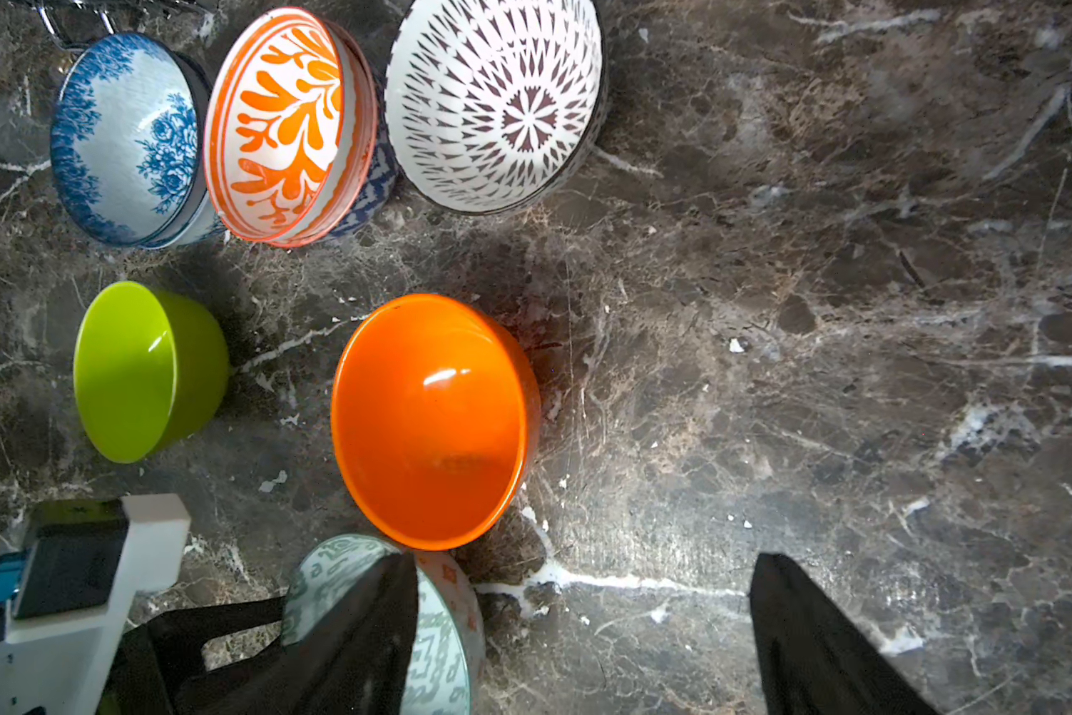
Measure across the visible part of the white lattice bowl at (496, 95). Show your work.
Actual size ≈ 10.8 cm
Edge pixels: (388, 84), (605, 72)
Size in the image = sqrt((605 - 388)^2 + (84 - 72)^2) = 217 px
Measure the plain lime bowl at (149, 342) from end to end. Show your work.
Actual size ≈ 11.4 cm
Edge pixels: (123, 462), (170, 292)
Size in the image = sqrt((170 - 123)^2 + (462 - 292)^2) = 176 px
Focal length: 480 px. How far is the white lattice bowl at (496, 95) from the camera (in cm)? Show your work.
Depth = focal length * actual size / size in the image = 480 * 10.8 / 217 = 23.9 cm
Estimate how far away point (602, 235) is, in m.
0.259
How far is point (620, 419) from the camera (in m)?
0.253
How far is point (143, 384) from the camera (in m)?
0.362
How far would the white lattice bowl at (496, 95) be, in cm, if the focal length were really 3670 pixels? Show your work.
Depth = focal length * actual size / size in the image = 3670 * 10.8 / 217 = 182.7 cm
